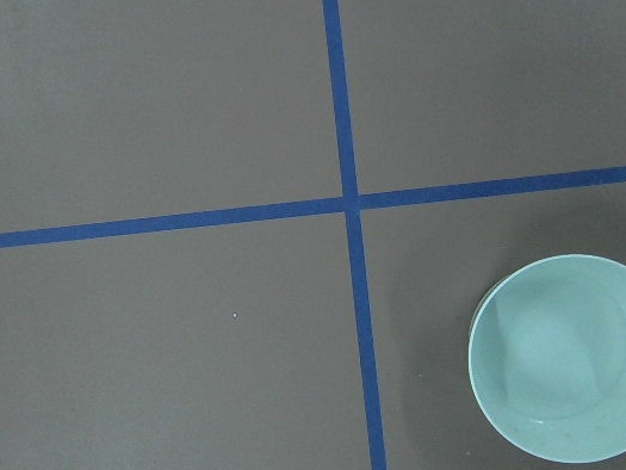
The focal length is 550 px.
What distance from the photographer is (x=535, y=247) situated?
0.369m

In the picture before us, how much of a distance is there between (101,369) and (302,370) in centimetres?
13.9

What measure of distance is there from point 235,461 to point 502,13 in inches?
13.63

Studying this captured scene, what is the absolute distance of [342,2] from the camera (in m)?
0.361

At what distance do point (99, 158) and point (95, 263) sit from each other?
72 millimetres

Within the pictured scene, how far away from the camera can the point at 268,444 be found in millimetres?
379

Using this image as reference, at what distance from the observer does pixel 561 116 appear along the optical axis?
0.363m

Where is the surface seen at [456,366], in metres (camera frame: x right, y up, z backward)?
(0.095, -0.087, -0.375)

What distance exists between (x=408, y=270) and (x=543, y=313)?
0.091 meters

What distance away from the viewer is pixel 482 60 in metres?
0.362

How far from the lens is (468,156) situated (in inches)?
14.38

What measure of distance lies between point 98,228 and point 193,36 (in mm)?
145

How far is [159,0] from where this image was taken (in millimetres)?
364

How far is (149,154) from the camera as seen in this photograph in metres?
0.370

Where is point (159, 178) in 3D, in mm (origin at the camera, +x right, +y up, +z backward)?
(-104, 38, -370)

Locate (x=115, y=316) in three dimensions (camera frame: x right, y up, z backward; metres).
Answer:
(-0.136, -0.056, -0.377)

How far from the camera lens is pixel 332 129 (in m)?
0.366

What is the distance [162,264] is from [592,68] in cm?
30.9
